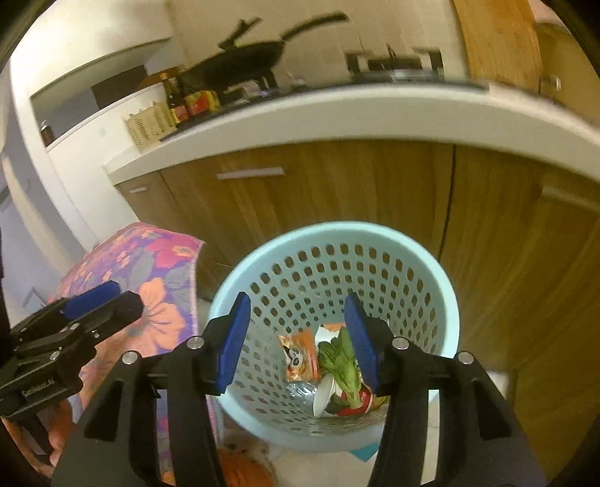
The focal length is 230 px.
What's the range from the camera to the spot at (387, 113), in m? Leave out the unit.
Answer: 0.201
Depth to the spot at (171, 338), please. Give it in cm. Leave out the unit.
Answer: 18.7
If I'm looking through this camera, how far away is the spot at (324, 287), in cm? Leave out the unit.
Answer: 37.3
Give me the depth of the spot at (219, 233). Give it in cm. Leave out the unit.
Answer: 55.6
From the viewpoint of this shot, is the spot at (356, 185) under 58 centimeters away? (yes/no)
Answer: yes
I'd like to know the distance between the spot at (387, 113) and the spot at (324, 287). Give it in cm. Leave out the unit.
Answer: 27.4
